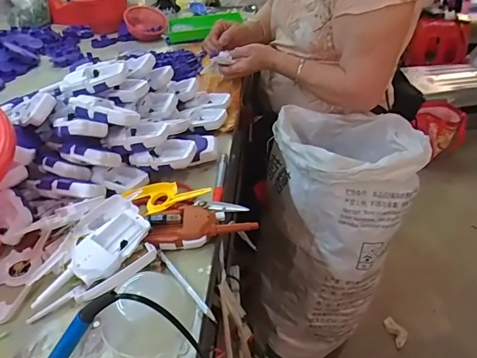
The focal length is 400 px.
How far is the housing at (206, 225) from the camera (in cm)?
57.5
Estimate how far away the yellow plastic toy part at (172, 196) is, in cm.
62.7
